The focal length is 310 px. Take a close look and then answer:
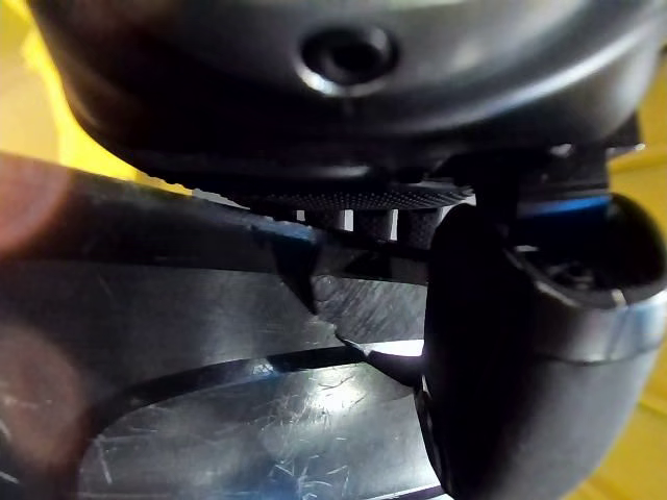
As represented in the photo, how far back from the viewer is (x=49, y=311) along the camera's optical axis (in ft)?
0.221

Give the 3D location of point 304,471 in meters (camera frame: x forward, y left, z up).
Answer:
(0.095, 0.013, -0.062)

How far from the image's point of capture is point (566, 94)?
0.046 metres

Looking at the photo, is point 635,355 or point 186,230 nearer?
point 635,355

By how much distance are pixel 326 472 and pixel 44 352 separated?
0.264ft

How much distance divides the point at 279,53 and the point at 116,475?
0.348 ft

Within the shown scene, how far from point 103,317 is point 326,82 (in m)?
0.070

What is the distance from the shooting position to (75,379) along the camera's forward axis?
73 mm

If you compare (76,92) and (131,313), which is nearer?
(76,92)

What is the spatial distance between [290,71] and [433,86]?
0.020 m

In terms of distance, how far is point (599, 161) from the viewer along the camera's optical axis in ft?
0.177

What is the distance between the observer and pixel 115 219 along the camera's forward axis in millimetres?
66

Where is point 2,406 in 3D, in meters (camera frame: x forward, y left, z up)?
(0.066, 0.076, -0.031)

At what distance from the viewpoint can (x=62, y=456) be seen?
0.246ft

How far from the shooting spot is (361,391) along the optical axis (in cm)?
9.0

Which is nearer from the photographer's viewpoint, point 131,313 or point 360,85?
point 360,85

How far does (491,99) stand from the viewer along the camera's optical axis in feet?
0.151

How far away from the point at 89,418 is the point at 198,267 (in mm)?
47

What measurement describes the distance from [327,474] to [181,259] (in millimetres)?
78

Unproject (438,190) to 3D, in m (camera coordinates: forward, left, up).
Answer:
(0.067, -0.020, 0.017)

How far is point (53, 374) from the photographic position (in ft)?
0.232
